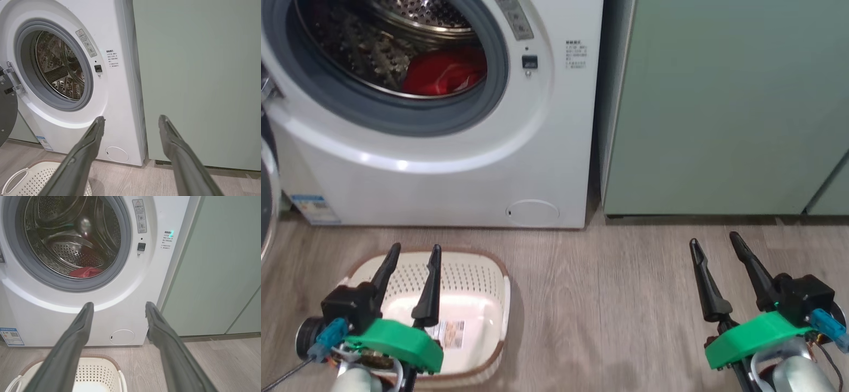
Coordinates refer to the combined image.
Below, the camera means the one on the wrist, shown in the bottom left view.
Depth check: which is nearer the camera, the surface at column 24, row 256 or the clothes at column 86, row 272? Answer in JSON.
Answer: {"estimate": "surface at column 24, row 256"}
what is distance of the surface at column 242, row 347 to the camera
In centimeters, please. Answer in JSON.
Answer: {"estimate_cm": 78.7}
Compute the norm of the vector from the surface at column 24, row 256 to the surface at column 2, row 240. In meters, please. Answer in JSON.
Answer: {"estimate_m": 0.060}
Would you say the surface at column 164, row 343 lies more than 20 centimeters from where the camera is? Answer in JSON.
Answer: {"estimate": false}
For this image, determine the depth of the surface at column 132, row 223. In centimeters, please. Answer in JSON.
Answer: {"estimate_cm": 35.3}
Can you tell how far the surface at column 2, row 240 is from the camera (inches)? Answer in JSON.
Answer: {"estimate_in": 12.5}
